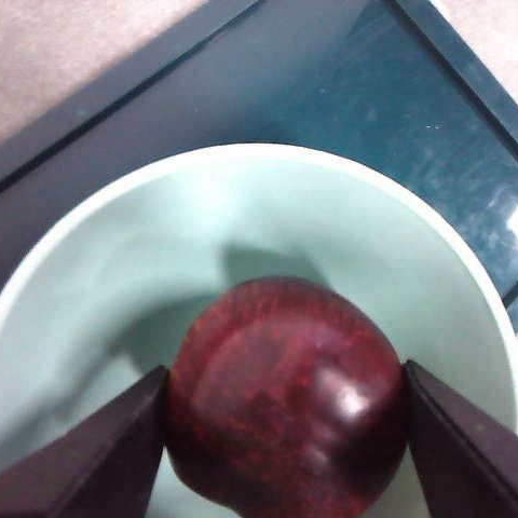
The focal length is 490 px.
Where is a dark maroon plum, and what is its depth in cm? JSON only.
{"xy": [285, 398], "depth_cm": 9.5}
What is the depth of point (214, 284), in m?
0.16
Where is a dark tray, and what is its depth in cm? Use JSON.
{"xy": [367, 87], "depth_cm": 18.7}
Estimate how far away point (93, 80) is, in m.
0.17
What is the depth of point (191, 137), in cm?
16.9
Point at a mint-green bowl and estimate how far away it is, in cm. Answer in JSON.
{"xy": [258, 205], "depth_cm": 13.9}
